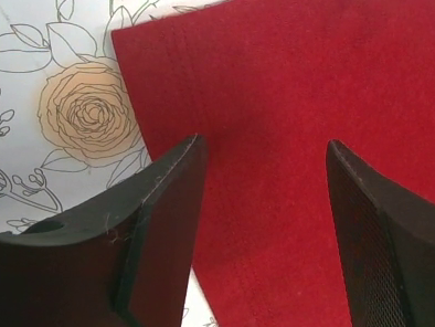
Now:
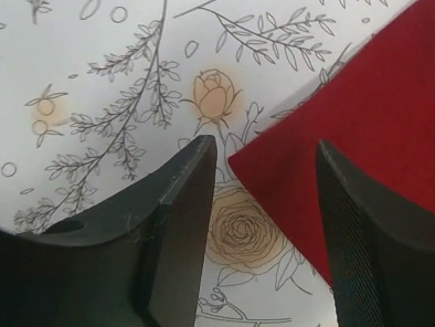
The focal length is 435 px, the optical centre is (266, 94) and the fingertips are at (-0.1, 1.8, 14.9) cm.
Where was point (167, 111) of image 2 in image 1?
out of view
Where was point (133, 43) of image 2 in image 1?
out of view
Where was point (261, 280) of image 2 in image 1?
[94, 173]
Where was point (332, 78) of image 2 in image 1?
out of view
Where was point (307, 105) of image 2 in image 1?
[214, 10]
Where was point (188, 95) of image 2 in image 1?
out of view
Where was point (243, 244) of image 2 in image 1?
[89, 130]
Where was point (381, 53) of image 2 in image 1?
out of view
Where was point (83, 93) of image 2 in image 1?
out of view
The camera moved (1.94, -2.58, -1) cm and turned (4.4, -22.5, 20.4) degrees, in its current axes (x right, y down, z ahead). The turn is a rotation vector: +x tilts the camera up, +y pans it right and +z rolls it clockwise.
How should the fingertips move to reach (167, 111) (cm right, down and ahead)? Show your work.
In image 1: out of view, so can't triangulate
Estimated depth ≈ 17.1 cm
Right of the camera = (x - centre x) × depth / focal length = (167 - 266) × 17.1 / 435 = -3.9 cm
Down from the camera = (y - centre y) × depth / focal length = (111 - 94) × 17.1 / 435 = 0.7 cm
Offset = (right, down, depth) - fingertips = (-3.9, 0.7, 17.1) - (-0.1, 1.8, 14.9) = (-3.8, -1.1, 2.2) cm
If I closed now, would that point be between the fingertips? no
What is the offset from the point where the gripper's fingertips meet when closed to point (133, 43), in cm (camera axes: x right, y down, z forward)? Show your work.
In image 1: out of view, so can't triangulate
Estimated depth ≈ 16.7 cm
Right of the camera = (x - centre x) × depth / focal length = (133 - 266) × 16.7 / 435 = -5.1 cm
Down from the camera = (y - centre y) × depth / focal length = (43 - 94) × 16.7 / 435 = -2.0 cm
Offset = (right, down, depth) - fingertips = (-5.1, -2.0, 16.7) - (-0.1, 1.8, 14.9) = (-5.0, -3.8, 1.8) cm
If I closed now, would that point be between the fingertips? no
